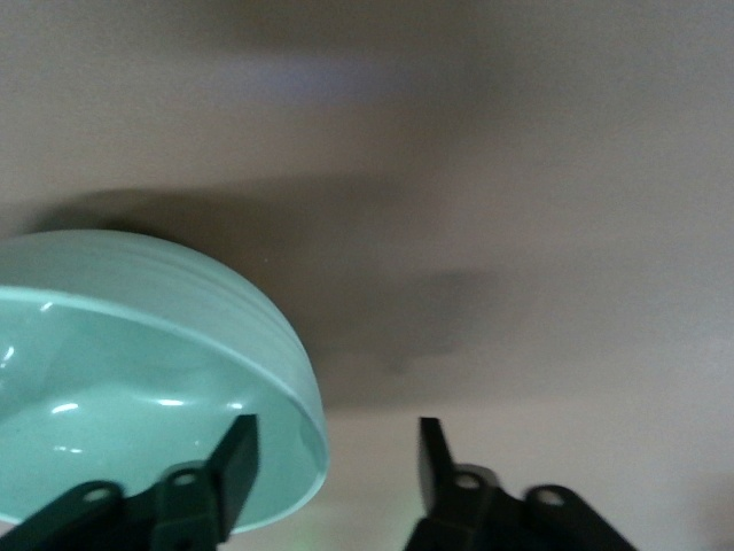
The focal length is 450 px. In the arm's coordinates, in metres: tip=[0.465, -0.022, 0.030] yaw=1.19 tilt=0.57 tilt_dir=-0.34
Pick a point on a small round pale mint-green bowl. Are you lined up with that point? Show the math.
Small round pale mint-green bowl: at (139, 344)
Going straight down, the gripper lands at: (341, 359)
Error right in the picture ≈ -0.077 m
Error up in the picture ≈ 0.023 m
Picture right, in the arm's axes = (cos(yaw), sin(yaw)) = (cos(1.19), sin(1.19)) = (0.372, 0.928)
Picture up, in the arm's axes = (-sin(yaw), cos(yaw)) = (-0.928, 0.372)
Move = error right × picture right + error up × picture up = -0.077 × (0.372, 0.928) + 0.023 × (-0.928, 0.372) = (-0.050, -0.063) m
Goal = tip + move = (0.465, -0.022) + (-0.050, -0.063) = (0.415, -0.085) m
Length of the move = √((-0.050)² + (-0.063)²) = 0.080 m
Lined up (within 0.02 m)? 0.080 ≥ 0.02, so no
